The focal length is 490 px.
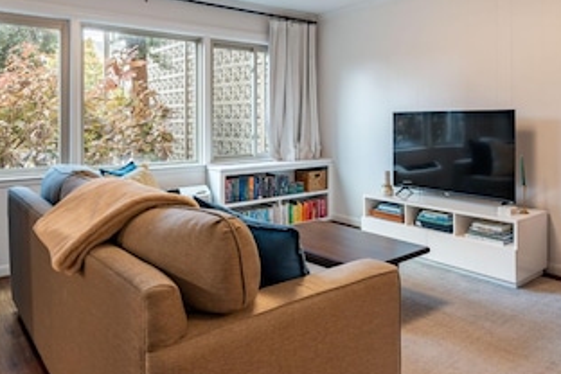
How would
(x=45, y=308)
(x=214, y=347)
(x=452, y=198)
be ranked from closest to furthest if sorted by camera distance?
1. (x=214, y=347)
2. (x=45, y=308)
3. (x=452, y=198)

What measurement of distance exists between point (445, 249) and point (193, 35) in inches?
116

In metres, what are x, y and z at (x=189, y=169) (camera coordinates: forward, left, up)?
(4.68, 0.81, 0.19)

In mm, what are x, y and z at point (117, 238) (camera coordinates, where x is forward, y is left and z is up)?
(1704, 517, -154)

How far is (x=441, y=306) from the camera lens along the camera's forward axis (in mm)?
2990

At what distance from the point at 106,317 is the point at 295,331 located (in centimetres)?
54

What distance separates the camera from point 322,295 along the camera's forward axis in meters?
1.60

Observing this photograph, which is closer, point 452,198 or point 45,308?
point 45,308

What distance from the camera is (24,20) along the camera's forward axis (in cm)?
384

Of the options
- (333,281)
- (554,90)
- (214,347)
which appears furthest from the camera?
(554,90)

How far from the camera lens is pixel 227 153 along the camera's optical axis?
5.01 metres

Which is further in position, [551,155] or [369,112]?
[369,112]

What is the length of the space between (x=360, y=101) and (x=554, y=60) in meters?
2.02

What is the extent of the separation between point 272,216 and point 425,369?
8.98ft

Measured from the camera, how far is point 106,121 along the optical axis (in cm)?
428

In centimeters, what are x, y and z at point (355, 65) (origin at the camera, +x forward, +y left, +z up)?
(483, -78, 126)

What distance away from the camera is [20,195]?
9.23ft

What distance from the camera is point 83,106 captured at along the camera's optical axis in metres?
4.13

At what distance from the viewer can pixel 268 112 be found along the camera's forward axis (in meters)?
5.09

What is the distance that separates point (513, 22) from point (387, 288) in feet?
8.63

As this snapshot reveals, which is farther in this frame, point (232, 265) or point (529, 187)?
point (529, 187)

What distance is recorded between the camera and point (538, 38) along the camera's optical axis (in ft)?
10.6

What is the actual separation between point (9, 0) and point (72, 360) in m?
2.92
